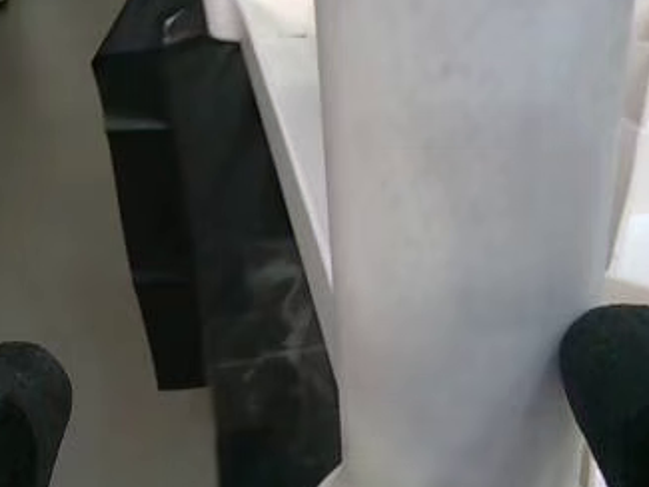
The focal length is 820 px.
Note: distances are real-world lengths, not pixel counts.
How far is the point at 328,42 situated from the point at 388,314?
3.5 cm

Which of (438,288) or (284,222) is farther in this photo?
(284,222)

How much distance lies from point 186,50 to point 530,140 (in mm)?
552

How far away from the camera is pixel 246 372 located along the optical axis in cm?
27.5

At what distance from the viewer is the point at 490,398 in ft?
0.348

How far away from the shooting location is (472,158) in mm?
94

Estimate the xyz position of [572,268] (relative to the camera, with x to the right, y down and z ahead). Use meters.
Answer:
(0.030, 0.003, 0.102)

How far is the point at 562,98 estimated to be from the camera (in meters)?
0.093

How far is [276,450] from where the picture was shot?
9.33 inches

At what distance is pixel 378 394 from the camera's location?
11.5 cm

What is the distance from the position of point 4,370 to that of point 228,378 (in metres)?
0.190

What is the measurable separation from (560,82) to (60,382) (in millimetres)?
68

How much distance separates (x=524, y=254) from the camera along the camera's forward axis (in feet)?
0.324

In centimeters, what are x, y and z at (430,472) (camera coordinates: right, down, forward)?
(1.5, 3.2, 11.5)

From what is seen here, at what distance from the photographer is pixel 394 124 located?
96mm

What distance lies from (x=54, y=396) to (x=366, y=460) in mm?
52

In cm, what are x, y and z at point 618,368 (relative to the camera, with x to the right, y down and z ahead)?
(3.1, 1.3, 9.0)

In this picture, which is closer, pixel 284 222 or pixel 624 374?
pixel 624 374

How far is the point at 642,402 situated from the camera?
8.4 centimetres

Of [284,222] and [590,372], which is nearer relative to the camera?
[590,372]
